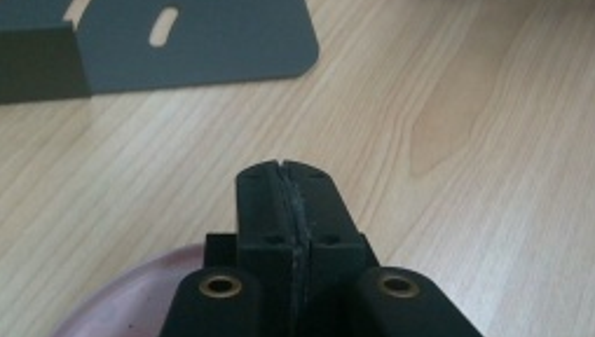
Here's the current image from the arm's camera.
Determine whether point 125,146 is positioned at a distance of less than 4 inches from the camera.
No
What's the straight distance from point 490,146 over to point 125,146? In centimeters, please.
15.0 centimeters
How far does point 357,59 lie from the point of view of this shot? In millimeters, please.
235 millimeters
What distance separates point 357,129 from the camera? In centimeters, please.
21.6 centimeters
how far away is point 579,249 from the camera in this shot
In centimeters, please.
20.6 centimeters
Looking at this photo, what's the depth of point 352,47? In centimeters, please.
23.8 centimeters
